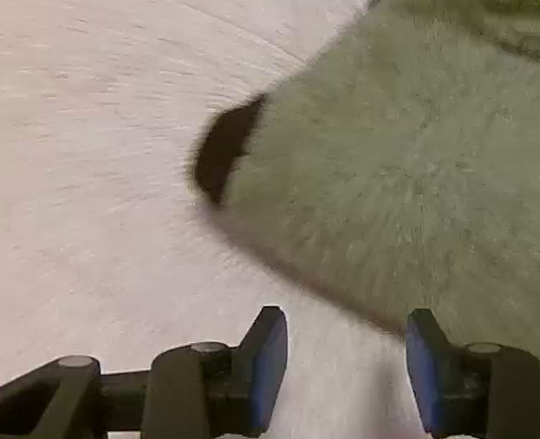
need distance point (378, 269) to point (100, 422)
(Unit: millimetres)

Somewhere around 117 mm.

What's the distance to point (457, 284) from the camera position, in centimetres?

Around 18.8 cm.

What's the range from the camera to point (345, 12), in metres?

Looks like 0.247 m.

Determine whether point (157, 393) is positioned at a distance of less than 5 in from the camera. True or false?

true

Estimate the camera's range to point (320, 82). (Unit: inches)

Looks like 8.5 in.

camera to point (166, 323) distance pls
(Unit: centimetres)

18.4 cm or so.

